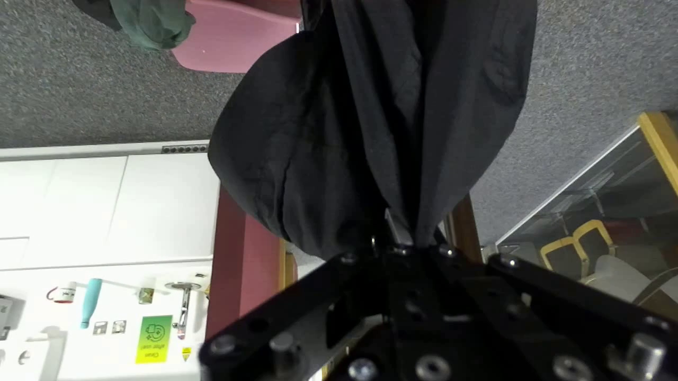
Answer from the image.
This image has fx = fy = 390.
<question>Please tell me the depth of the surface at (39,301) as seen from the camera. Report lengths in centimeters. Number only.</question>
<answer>246.2</answer>
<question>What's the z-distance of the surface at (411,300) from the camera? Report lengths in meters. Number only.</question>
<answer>0.095</answer>
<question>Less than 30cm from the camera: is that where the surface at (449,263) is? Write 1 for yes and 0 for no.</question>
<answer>1</answer>
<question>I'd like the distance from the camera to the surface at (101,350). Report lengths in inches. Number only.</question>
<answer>98.6</answer>
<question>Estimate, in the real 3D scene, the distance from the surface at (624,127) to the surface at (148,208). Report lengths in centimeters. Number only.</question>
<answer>329.9</answer>
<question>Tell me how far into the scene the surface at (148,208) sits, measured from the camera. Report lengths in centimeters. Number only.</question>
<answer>224.5</answer>
